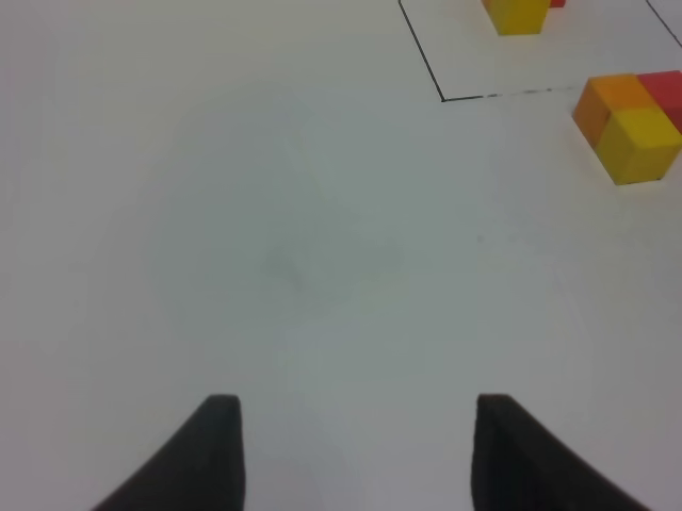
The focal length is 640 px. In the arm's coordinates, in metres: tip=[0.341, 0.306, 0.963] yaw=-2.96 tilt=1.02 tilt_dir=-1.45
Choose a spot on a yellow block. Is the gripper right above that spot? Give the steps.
Yellow block: pixel (640, 144)
Going straight down, the gripper lands: below the picture
Offset right in the picture: about 0.231 m
Offset up in the picture: about 0.293 m
Picture right, in the arm's axes = (cos(yaw), sin(yaw)) = (cos(-2.96), sin(-2.96)) = (-0.984, -0.181)
Picture up, in the arm's axes = (-sin(yaw), cos(yaw)) = (0.181, -0.984)
Move = offset right * picture right + offset up * picture up = 0.231 * (-0.984, -0.181) + 0.293 * (0.181, -0.984) = (-0.174, -0.330) m
New position = tip + move = (0.341, 0.306) + (-0.174, -0.330) = (0.167, -0.024) m
Length of the move = sqrt((-0.174)^2 + (-0.330)^2) = 0.373 m
Lined up (within 0.02 m)? 0.373 >= 0.02, so no
